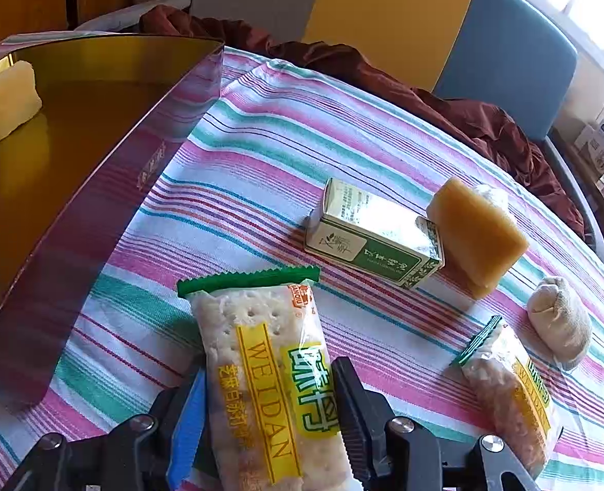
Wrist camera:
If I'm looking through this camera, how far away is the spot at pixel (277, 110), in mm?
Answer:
259 millimeters
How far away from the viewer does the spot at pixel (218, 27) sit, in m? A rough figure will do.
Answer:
0.43 meters
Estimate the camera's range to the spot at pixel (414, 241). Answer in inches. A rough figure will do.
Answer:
6 inches
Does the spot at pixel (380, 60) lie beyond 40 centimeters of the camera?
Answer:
Yes
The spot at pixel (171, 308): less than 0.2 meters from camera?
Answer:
Yes
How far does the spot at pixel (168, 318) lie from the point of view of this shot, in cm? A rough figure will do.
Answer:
12 centimeters
